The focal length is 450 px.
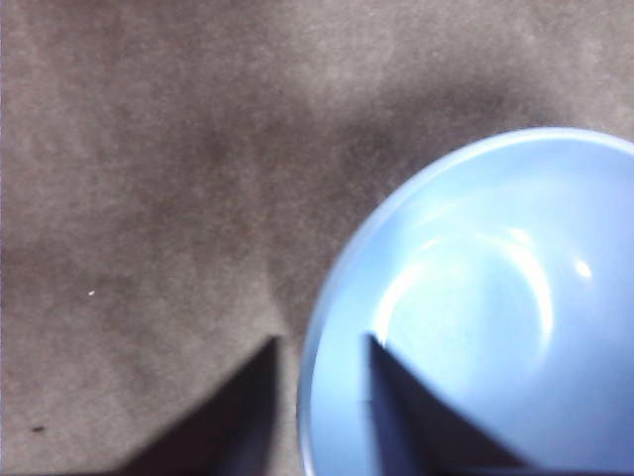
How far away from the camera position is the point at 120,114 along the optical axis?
14.6 cm

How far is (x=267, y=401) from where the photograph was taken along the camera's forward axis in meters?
0.095

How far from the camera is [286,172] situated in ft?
0.514

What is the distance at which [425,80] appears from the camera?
164 mm

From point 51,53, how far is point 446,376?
0.552 ft

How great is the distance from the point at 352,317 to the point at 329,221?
0.121 ft

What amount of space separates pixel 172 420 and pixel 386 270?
8.9 centimetres

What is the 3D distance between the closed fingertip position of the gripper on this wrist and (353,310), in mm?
21

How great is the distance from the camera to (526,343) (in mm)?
162

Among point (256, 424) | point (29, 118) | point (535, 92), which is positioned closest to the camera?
point (256, 424)

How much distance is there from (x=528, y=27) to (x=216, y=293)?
0.495ft

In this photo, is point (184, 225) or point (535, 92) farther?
point (535, 92)

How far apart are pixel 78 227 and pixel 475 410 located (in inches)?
5.83

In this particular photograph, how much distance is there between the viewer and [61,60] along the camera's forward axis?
142 mm

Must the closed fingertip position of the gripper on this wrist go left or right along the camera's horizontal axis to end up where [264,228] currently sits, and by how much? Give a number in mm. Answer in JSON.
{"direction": "left", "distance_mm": 22}

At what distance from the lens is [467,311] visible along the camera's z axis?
0.521ft

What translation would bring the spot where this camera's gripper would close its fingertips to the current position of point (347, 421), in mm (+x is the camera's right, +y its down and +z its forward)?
(6, 25, 13)

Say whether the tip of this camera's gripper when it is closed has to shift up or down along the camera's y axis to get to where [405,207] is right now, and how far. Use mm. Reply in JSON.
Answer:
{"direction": "up", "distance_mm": 38}

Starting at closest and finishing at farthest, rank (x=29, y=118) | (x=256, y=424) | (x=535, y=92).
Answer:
(x=256, y=424), (x=29, y=118), (x=535, y=92)

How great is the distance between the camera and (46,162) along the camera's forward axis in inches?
5.60

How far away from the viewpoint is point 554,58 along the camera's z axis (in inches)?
6.78

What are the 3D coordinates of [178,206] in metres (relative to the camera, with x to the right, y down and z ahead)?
(-0.049, -0.011, 0.150)

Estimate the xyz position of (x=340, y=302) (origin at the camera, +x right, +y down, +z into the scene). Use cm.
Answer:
(0.5, 1.9, 13.4)

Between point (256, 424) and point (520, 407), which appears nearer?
point (256, 424)

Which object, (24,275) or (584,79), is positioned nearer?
(24,275)

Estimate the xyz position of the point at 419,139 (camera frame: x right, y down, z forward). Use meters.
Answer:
(0.035, -0.036, 0.165)

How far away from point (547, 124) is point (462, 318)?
0.270ft
